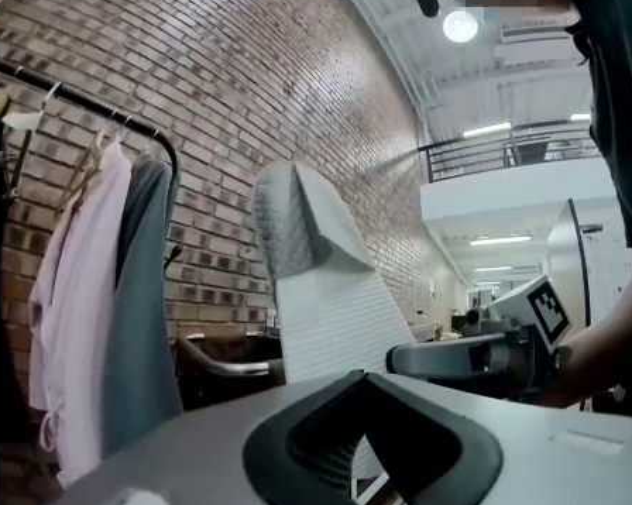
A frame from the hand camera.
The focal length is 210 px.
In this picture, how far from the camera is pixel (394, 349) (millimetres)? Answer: 152 millimetres
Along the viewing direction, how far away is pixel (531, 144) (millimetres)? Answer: 2094 millimetres
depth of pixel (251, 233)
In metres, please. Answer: 0.884 metres
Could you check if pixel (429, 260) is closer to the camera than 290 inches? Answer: yes
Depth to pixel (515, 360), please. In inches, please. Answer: 4.4 inches
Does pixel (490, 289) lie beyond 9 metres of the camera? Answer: no
